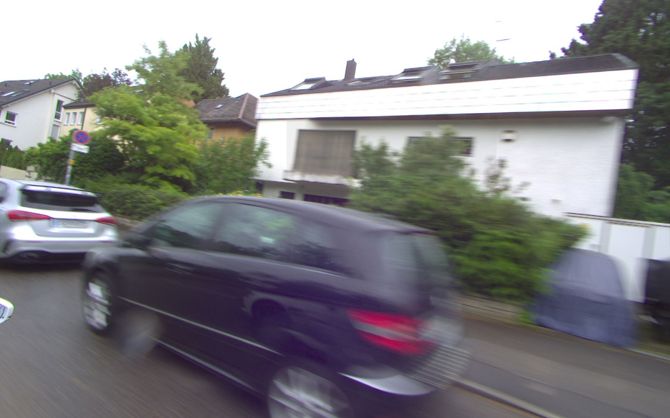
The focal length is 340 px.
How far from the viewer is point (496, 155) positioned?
450 inches

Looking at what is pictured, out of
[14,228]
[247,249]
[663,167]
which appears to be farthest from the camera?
[663,167]

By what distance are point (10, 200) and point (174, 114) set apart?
11.1m

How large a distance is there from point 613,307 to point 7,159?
4610 cm

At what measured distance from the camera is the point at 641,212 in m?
16.1

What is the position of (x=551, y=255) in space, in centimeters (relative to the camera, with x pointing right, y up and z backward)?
(407, -68, -653)

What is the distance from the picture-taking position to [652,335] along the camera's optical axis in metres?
5.90

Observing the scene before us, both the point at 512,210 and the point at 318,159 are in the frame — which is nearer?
the point at 512,210

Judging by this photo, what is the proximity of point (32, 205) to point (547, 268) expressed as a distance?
28.5 ft

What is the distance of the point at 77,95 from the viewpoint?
40.9m

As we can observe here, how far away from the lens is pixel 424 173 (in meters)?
7.72

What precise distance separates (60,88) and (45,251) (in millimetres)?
45567

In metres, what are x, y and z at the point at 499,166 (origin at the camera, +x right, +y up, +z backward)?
(4.86, 1.49, -10.24)

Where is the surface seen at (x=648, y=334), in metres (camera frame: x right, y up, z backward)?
(5.37, -1.93, -5.93)

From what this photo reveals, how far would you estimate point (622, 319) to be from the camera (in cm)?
532

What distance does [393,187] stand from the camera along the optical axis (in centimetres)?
772

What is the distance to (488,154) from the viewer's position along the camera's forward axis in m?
11.6

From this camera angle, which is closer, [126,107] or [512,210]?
[512,210]

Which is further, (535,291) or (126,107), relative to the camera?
(126,107)

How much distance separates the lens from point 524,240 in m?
5.67

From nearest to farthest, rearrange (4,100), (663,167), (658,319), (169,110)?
(658,319)
(169,110)
(663,167)
(4,100)

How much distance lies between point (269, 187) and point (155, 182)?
482 centimetres

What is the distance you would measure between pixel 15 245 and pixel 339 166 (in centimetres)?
1091
